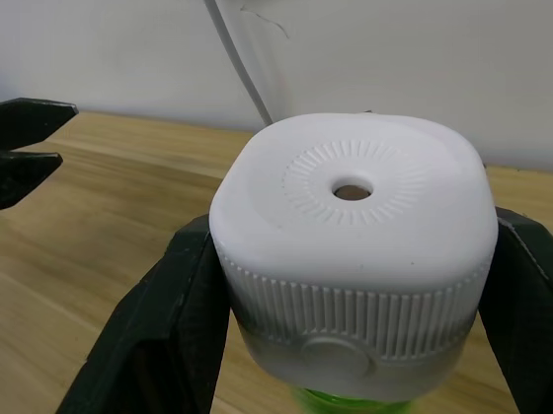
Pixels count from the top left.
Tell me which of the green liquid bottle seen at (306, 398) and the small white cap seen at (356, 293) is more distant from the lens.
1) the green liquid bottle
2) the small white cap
1) the green liquid bottle

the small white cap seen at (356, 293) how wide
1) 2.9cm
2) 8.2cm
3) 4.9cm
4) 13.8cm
3) 4.9cm

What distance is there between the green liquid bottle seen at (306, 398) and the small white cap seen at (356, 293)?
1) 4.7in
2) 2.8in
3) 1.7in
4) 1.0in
3) 1.7in

